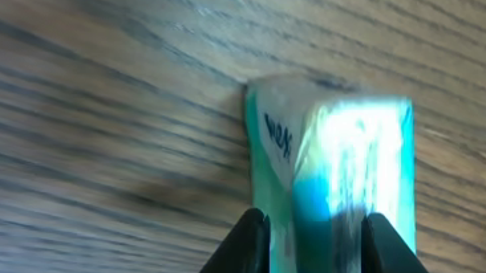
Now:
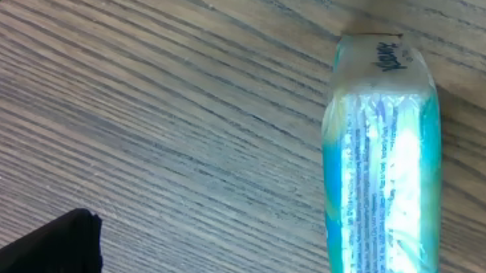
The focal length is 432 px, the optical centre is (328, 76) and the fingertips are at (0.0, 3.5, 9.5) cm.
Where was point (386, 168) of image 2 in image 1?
[368, 193]
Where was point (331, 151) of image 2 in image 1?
[309, 187]
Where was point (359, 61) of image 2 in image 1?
[303, 91]
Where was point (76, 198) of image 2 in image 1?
out of view
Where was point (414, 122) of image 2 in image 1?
[395, 134]
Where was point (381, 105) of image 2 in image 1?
[363, 121]
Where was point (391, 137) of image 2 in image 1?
[373, 155]
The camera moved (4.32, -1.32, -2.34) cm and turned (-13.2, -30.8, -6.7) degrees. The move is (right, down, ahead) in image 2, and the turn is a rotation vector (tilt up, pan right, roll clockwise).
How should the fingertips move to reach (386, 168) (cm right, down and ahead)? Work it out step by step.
Same point in image 1: (368, 193)
Lens distortion: small
With the camera's turn undone = (368, 193) rotated by (13.2, 30.8, 6.7) degrees = (623, 122)
Disparity in x = 623 - 386 = 237 px
Pixels from centre = 623 - 328 = 295 px
Depth = (focal length × move right - pixels from centre × move ahead) / disparity = (432 × 4.32 - 295 × (-2.34)) / 237 = (1866.24 - (-690.3)) / 237 = 2556.54 / 237 = 10.8 cm
Right of the camera = (x - centre x) × depth / focal length = (386 - 328) × 10.8 / 432 = 1.5 cm
Down from the camera = (y - centre y) × depth / focal length = (168 - 76) × 10.8 / 432 = 2.3 cm
Offset = (right, down, depth) - fingertips = (1.5, 2.3, 10.8) - (0.0, 3.5, 9.5) = (1.5, -1.2, 1.3) cm
Is that point where the fingertips would close? no
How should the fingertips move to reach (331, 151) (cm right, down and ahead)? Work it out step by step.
Same point in image 1: (309, 187)
Lens distortion: small
With the camera's turn undone = (309, 187) rotated by (13.2, 30.8, 6.7) degrees = (548, 102)
Disparity in x = 548 - 331 = 217 px
Pixels from centre = 548 - 328 = 220 px
Depth = (focal length × move right - pixels from centre × move ahead) / disparity = (432 × 4.32 - 220 × (-2.34)) / 217 = (1866.24 - (-514.8)) / 217 = 2381.04 / 217 = 11.0 cm
Right of the camera = (x - centre x) × depth / focal length = (331 - 328) × 11.0 / 432 = 0.1 cm
Down from the camera = (y - centre y) × depth / focal length = (151 - 76) × 11.0 / 432 = 1.9 cm
Offset = (right, down, depth) - fingertips = (0.1, 1.9, 11.0) - (0.0, 3.5, 9.5) = (0.1, -1.6, 1.5) cm
Is that point where the fingertips would close? no
